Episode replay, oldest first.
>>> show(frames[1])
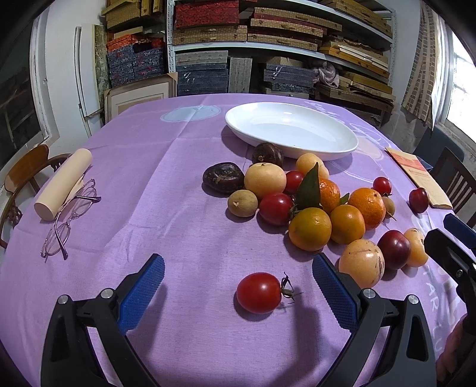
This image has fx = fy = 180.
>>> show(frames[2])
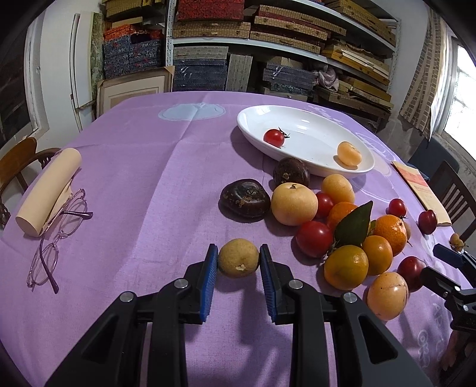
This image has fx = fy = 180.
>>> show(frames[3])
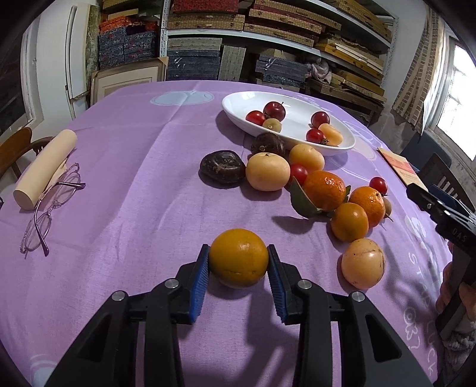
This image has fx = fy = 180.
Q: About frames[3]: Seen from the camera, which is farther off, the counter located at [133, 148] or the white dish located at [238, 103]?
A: That would be the white dish.
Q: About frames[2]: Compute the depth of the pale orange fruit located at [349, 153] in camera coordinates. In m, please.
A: About 0.245 metres from the camera.
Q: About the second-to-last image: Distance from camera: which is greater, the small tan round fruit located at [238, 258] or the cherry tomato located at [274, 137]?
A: That would be the cherry tomato.
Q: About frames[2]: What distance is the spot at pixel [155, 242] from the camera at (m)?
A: The depth is 0.146 metres.
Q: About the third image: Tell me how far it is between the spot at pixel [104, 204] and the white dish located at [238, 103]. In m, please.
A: Somewhere around 0.298 metres.
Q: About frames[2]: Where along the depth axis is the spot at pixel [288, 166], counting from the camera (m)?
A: It's about 0.192 metres away.
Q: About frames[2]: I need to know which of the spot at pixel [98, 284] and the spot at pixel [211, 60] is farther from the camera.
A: I think the spot at pixel [211, 60].
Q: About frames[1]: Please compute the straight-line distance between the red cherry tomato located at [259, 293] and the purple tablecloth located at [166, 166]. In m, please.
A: Close to 0.213 metres.
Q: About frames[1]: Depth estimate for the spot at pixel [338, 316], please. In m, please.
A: Its depth is about 0.070 metres.
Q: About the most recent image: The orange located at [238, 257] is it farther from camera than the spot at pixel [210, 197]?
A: no
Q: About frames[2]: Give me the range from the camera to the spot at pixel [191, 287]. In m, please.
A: About 0.077 metres.
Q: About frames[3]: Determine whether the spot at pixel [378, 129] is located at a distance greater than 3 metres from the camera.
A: no
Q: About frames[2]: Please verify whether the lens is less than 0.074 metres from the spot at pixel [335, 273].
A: no
